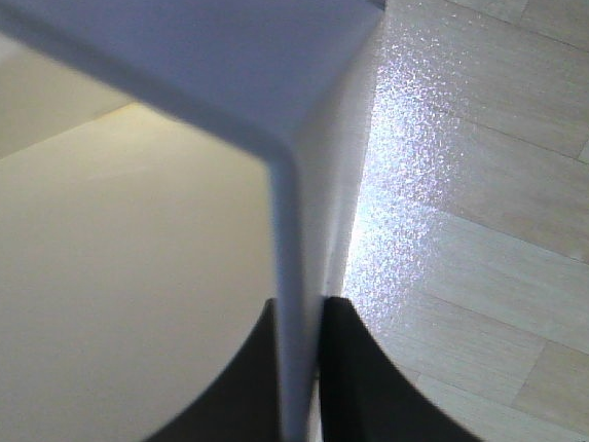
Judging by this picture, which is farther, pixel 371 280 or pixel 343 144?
pixel 371 280

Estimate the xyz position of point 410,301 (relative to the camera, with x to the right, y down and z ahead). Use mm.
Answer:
(169, 117, 735)

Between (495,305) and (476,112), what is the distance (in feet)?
0.898

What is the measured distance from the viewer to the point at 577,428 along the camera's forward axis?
75.5 centimetres

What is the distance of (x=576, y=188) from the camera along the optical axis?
0.656 m

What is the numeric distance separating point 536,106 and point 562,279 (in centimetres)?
24.0

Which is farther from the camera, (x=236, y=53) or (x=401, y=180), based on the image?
(x=401, y=180)

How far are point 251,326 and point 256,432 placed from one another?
154mm

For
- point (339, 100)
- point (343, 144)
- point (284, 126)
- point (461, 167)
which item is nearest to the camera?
point (284, 126)

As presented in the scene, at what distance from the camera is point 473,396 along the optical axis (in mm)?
764

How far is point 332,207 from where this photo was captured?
107 mm

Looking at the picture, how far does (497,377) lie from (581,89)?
41.7 cm

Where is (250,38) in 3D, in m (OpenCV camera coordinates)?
(-0.007, -0.029, 0.081)

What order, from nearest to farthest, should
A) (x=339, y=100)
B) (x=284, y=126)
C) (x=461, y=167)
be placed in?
(x=284, y=126)
(x=339, y=100)
(x=461, y=167)

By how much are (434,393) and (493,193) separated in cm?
31.7

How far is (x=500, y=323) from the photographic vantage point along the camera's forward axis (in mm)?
725

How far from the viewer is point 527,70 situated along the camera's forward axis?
2.044 ft

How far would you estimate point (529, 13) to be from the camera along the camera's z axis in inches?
23.77

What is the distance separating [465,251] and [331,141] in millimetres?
663

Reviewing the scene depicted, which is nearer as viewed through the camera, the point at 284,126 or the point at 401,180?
the point at 284,126

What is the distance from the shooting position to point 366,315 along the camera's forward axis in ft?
2.470

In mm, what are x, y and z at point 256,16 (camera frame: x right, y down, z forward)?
(-7, -40, 99)

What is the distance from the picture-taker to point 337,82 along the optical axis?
0.077 m
